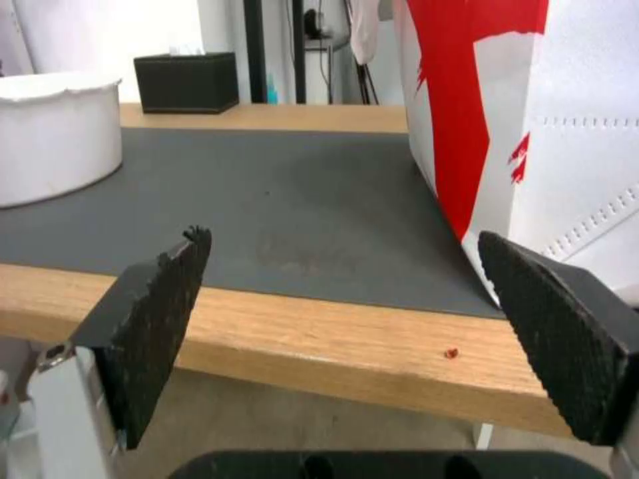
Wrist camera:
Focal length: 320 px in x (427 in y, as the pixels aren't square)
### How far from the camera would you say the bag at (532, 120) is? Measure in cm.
Approx. 20.0 cm

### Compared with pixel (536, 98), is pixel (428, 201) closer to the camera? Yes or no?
No

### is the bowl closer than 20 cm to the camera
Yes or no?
No

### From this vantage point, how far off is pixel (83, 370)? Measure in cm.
Approx. 6.6 cm

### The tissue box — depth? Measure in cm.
Approx. 75.1 cm

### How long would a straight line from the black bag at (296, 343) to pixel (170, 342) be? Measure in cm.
No black bag in this image

